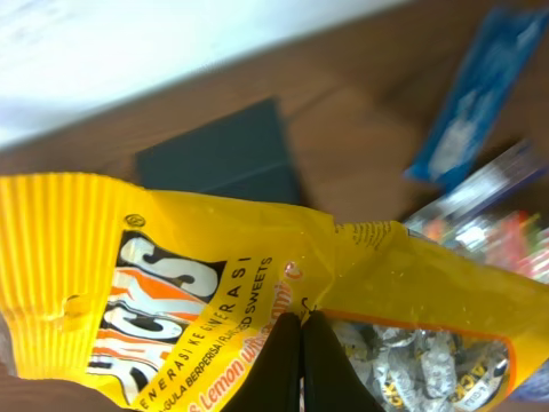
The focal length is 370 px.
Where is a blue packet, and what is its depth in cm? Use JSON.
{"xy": [511, 30], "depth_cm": 32.9}
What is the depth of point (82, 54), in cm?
41.2
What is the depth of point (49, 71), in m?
0.423
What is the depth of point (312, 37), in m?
0.405
